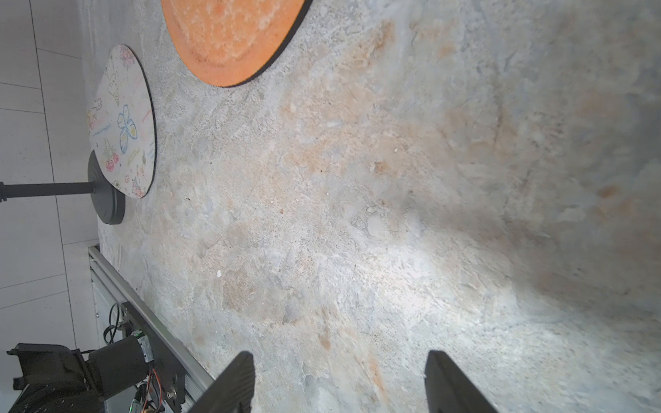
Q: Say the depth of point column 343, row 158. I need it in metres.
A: 0.167 m
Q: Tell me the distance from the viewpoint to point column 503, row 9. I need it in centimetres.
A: 10.7 cm
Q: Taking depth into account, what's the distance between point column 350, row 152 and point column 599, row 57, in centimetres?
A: 11.2 cm
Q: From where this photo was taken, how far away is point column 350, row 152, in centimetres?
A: 16.2 cm
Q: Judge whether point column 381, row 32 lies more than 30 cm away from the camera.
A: nope
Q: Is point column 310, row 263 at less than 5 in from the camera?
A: nope
